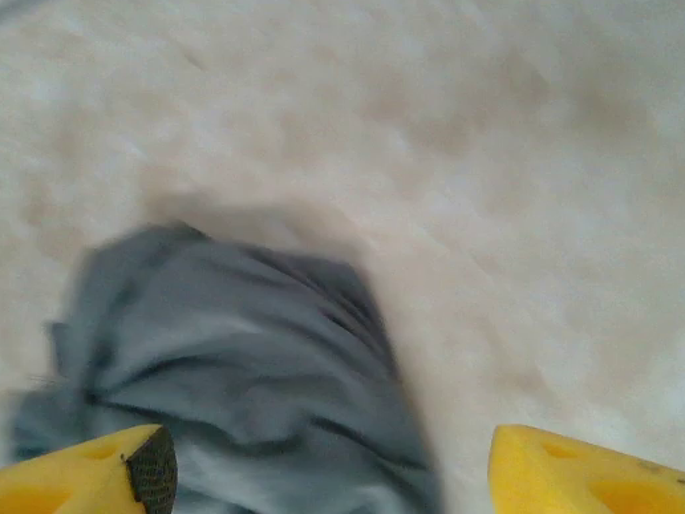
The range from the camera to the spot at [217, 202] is 34 cm.
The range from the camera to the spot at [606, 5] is 26 cm.
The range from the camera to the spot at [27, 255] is 41 cm.
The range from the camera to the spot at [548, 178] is 25 cm.
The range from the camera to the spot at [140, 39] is 40 cm.
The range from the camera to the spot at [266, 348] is 28 cm.
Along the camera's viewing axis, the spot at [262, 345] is 28 cm out.
